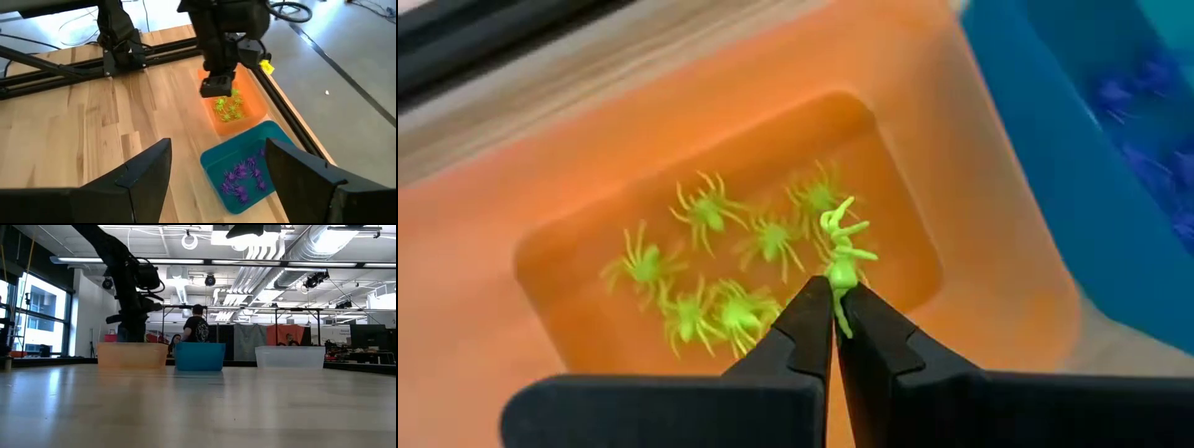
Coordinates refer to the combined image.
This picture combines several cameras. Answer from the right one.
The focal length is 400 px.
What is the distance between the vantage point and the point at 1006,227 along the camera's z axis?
0.190 meters

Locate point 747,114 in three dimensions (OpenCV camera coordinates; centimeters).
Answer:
(-2.1, -4.8, 17.0)

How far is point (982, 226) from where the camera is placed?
0.188m

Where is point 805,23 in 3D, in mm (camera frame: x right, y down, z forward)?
(3, -88, 172)

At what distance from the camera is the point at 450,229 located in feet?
0.514

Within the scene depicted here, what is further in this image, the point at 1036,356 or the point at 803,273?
the point at 1036,356

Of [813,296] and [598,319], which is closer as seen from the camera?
[813,296]

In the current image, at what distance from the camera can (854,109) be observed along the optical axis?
178 millimetres

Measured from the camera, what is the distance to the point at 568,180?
0.530 ft

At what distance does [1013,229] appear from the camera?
0.191 meters

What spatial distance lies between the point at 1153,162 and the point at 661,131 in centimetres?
23.1

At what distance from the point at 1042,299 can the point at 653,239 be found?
0.605ft

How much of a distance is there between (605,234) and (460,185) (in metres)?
0.057

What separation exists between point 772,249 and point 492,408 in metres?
0.131

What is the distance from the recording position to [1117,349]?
0.659ft

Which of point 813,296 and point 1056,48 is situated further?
point 1056,48

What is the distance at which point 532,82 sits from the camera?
157 millimetres

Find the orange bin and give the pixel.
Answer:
(995, 249)
